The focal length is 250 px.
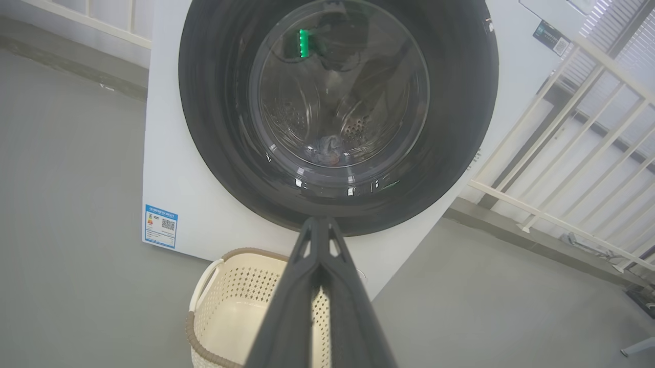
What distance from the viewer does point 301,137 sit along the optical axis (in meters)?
0.445

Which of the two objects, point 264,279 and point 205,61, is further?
point 264,279

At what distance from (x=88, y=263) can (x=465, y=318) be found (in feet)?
3.169

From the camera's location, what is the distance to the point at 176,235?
52.2cm

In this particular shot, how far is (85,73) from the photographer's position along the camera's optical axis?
0.948 meters

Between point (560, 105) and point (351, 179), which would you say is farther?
point (560, 105)

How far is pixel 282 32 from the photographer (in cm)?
35.6

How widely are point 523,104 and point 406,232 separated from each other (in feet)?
1.010

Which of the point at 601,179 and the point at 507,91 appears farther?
the point at 601,179

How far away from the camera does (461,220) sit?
4.497 feet

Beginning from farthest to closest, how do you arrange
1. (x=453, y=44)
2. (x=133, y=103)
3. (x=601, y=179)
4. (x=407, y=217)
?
(x=601, y=179) → (x=133, y=103) → (x=407, y=217) → (x=453, y=44)

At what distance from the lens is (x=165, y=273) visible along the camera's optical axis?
508 mm

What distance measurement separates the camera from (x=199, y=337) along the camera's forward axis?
0.401 metres

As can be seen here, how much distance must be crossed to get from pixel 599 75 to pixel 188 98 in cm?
161.6

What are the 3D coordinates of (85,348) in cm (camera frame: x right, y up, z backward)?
(-37.2, -25.9, -35.5)

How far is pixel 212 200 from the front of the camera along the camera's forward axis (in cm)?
47.7

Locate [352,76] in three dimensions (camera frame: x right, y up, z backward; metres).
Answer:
(0.039, 0.165, -0.394)

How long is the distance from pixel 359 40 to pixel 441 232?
1054 mm

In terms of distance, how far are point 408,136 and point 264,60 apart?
261 millimetres

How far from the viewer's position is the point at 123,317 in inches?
16.25

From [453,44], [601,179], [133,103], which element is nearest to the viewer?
[453,44]

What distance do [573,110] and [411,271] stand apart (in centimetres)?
112.1

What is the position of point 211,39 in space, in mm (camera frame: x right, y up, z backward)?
(-154, 186, -319)
